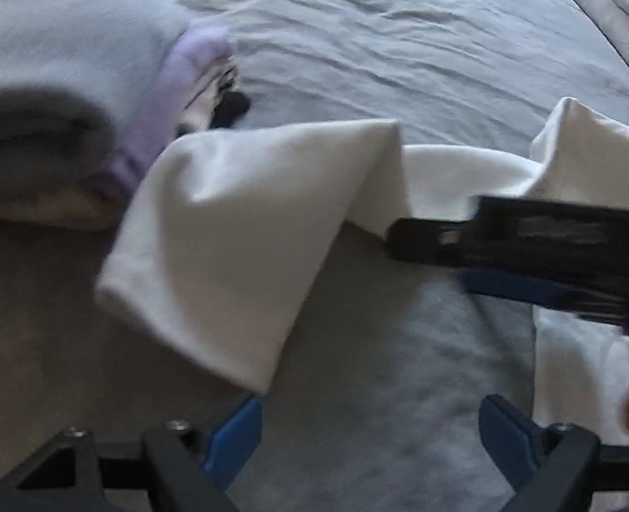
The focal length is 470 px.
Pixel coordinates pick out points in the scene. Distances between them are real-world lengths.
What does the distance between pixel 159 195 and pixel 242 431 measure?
9.3 centimetres

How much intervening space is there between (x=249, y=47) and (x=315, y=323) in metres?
0.24

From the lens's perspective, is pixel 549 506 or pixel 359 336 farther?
pixel 359 336

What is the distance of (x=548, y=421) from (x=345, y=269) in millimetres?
125

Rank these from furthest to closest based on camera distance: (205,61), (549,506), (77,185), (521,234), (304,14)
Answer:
(304,14) > (205,61) > (77,185) > (521,234) > (549,506)

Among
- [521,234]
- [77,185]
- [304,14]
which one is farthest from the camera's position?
[304,14]

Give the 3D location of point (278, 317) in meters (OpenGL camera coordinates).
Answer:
(-0.015, -0.024, -0.185)

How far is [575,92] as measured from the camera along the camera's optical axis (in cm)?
46.8

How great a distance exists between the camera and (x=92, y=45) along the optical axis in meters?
0.15

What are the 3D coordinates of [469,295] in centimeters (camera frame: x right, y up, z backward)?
(8.0, -2.0, -23.4)

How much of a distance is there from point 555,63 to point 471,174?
368 millimetres

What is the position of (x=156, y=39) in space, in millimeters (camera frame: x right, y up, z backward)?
(-68, 91, -175)

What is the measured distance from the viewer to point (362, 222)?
23.3cm

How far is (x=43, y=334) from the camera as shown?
0.17m

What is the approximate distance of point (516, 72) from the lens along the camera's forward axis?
451 millimetres

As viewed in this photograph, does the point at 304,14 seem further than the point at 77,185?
Yes

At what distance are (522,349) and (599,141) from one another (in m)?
0.21

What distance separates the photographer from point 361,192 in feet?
0.72

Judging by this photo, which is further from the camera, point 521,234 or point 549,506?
point 521,234

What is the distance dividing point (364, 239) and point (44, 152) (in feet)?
0.52

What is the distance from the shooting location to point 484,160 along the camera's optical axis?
286 mm

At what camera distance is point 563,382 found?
20.9 cm

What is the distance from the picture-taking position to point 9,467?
0.14 meters
